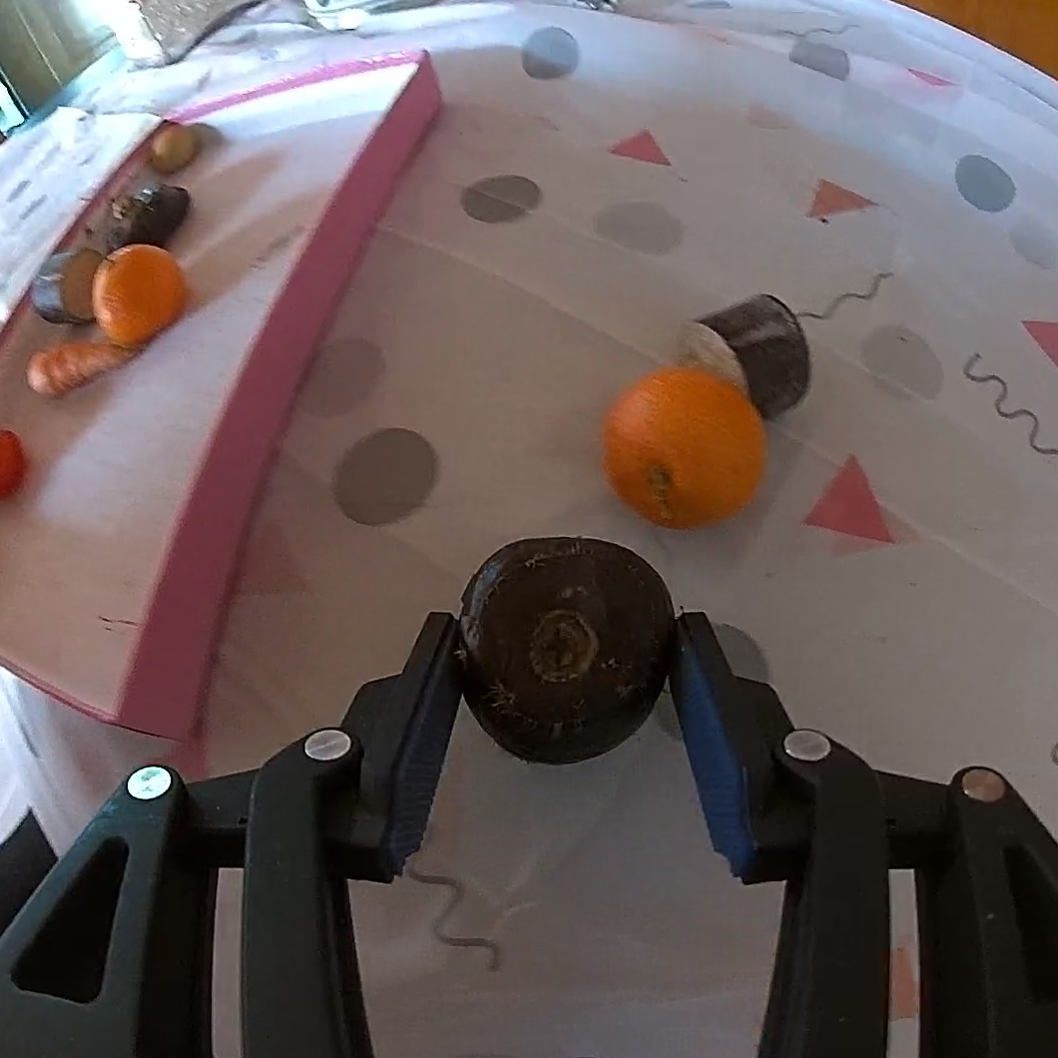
Operator: Would a 8 cm slot accommodate the orange at pixel x=686, y=440 widthwise?
A. Yes
B. No
Robot: A
Operator: I'd like the distance from the camera to the carrot at pixel x=59, y=368.
A. 19.0 cm
B. 27.6 cm
Robot: A
Operator: From the camera's point of view, which is nearer: the orange at pixel x=686, y=440 or the dark round fruit at pixel x=564, y=621?
A. the orange
B. the dark round fruit
Robot: B
